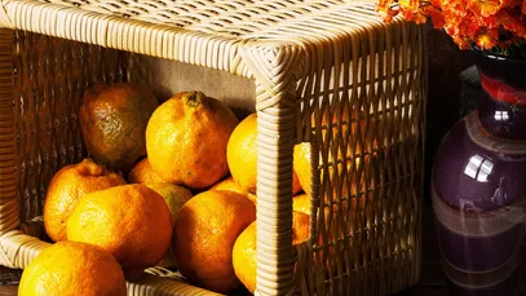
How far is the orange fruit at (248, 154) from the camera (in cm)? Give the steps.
Endpoints: (244, 118), (294, 194)
True size ≈ 6.8 cm
Apparent size = sqrt((294 - 244)^2 + (194 - 118)^2) = 91 px
Focal length ≈ 2100 px
Depth = focal length * true size / apparent size = 2100 * 6.8 / 91 = 156.9 cm
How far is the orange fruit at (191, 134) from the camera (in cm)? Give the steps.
Endpoints: (192, 90), (192, 189)
True size ≈ 7.5 cm
Apparent size = 189 - 90 = 99 px
Depth = focal length * true size / apparent size = 2100 * 7.5 / 99 = 159.1 cm
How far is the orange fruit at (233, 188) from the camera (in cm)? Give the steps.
Endpoints: (210, 188), (255, 202)
True size ≈ 3.6 cm
Apparent size = sqrt((255 - 210)^2 + (202 - 188)^2) = 47 px
Depth = focal length * true size / apparent size = 2100 * 3.6 / 47 = 160.9 cm
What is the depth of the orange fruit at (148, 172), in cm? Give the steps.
Endpoints: (128, 181), (165, 181)
True size ≈ 3.0 cm
Apparent size = 165 - 128 = 37 px
Depth = focal length * true size / apparent size = 2100 * 3.0 / 37 = 170.3 cm
